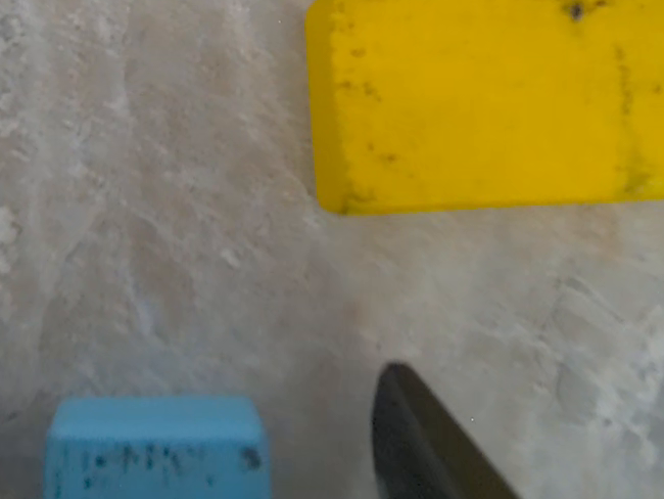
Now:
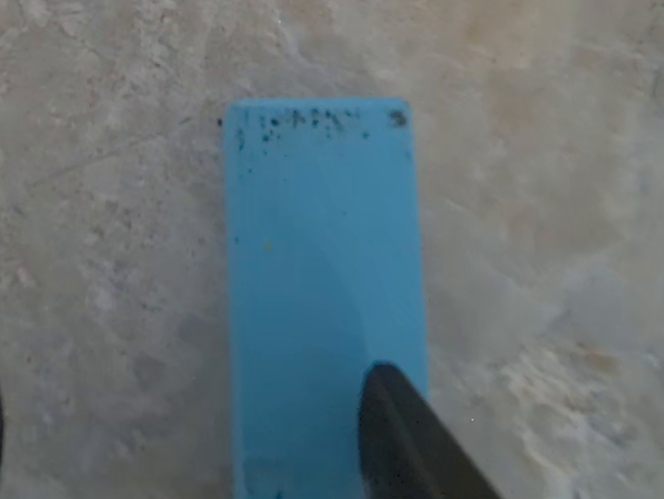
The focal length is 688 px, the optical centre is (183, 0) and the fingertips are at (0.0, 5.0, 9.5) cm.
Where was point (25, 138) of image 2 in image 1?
out of view
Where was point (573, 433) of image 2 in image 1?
out of view
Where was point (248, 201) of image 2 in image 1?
out of view
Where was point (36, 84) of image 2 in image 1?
out of view
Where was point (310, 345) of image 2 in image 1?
out of view
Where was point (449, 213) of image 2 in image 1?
out of view
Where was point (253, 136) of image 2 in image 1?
[73, 480]
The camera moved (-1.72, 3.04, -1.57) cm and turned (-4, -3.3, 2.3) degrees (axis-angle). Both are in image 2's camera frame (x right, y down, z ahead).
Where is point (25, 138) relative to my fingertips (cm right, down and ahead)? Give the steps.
In image 1: out of view, so can't triangulate
Depth ≈ 12.0 cm
Right of the camera ≈ -2.8 cm
Down from the camera ≈ 2.2 cm
Offset = (right, down, depth) - fingertips = (-2.8, 2.2, 12.0) - (0.0, 5.0, 9.5) = (-2.8, -2.8, 2.5) cm
If I closed now, would that point be between the fingertips? no
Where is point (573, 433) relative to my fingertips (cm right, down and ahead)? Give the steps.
In image 1: out of view, so can't triangulate
Depth ≈ 11.2 cm
Right of the camera ≈ 6.4 cm
Down from the camera ≈ 6.6 cm
Offset = (right, down, depth) - fingertips = (6.4, 6.6, 11.2) - (0.0, 5.0, 9.5) = (6.4, 1.6, 1.7) cm
If I closed now, would that point be between the fingertips? no
